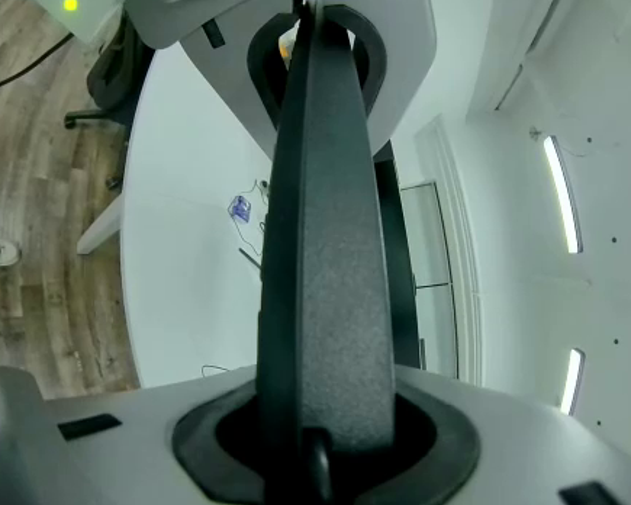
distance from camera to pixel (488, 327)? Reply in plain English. From where the picture was taken, pixel (488, 327) is about 105.5 in away.
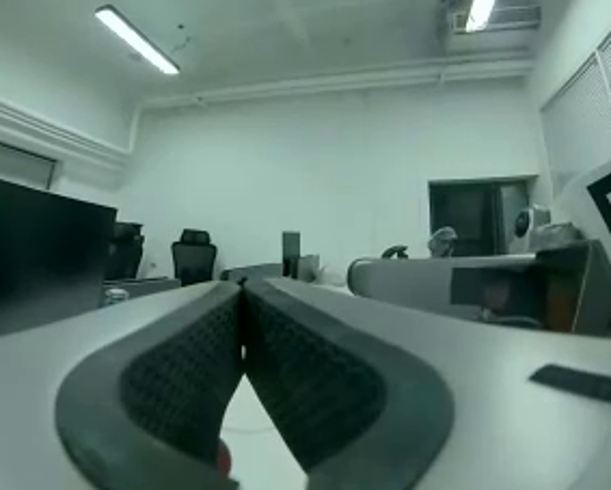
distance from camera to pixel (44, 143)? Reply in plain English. From where the picture was taken, pixel (44, 143) is about 112.0 in away.
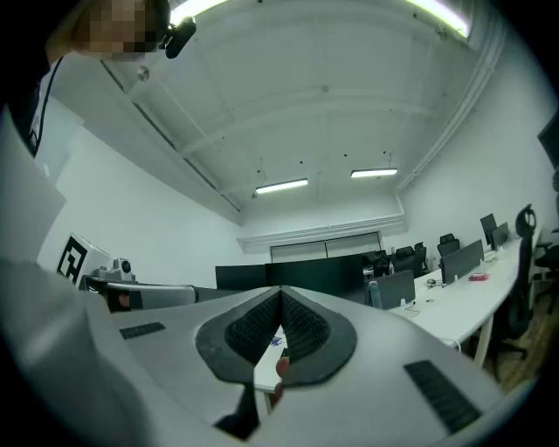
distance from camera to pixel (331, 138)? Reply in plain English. From where the picture was taken, pixel (331, 138) is about 96.6 in away.
